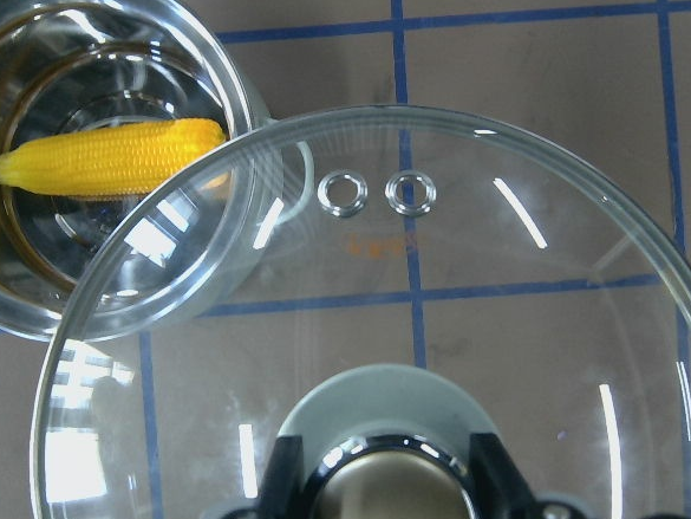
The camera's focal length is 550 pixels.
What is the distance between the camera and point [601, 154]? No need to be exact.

Around 48 centimetres.

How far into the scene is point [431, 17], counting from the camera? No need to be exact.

It's 47 centimetres away.

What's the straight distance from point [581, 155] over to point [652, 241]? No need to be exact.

Close to 31 centimetres.

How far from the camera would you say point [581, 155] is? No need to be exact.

Estimated at 48 centimetres.

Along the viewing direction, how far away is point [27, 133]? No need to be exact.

42 centimetres or so.

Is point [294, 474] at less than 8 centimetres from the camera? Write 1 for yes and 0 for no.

0

